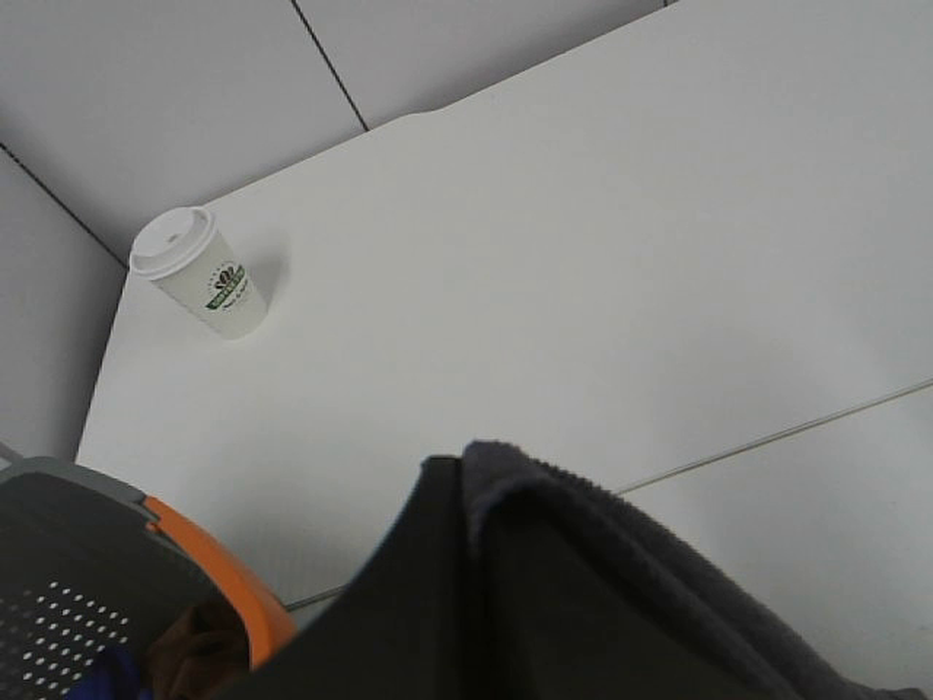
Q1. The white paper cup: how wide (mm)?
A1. My estimate is 70 mm.

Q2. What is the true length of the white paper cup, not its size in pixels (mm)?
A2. It's 138 mm long.

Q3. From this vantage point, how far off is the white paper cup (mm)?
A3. I'd estimate 660 mm.

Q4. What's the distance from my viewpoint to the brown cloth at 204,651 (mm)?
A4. The depth is 429 mm.

